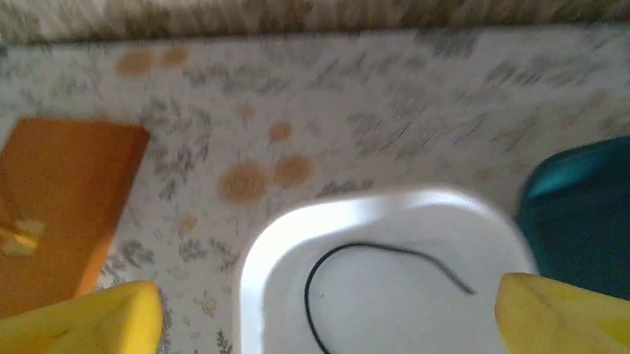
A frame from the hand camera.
In this image, the white bin at <255, 259> sits on the gripper's left.
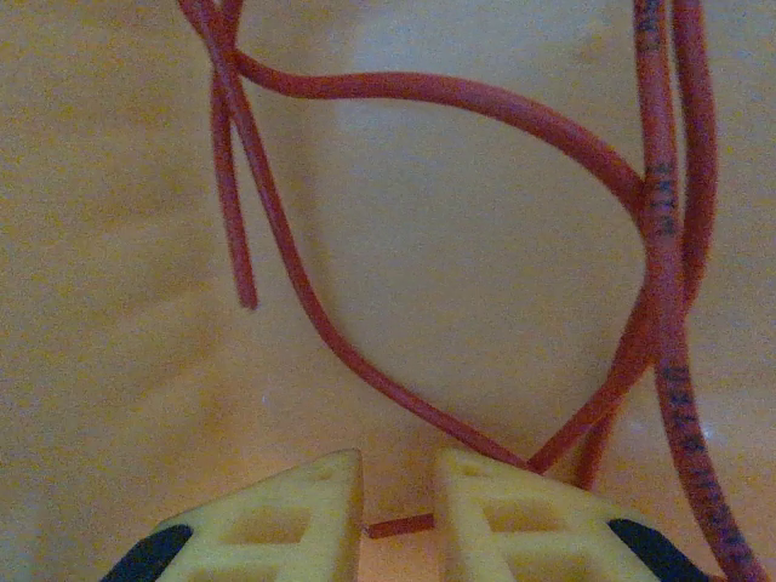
In this image, the orange tub at <121, 243> sits on the gripper's left.
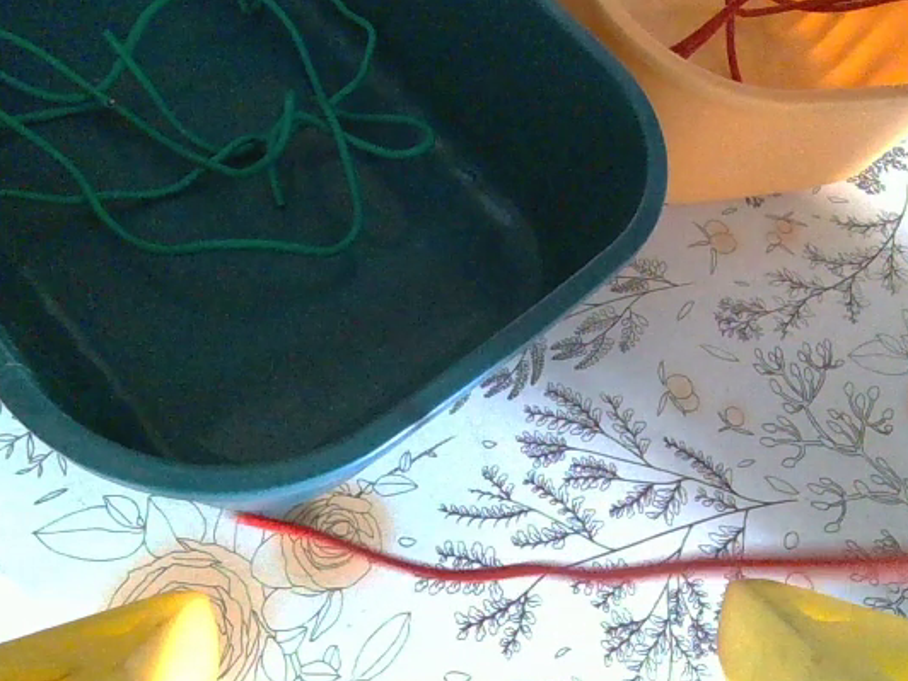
In this image, the teal bin at <620, 222> sits on the gripper's right.
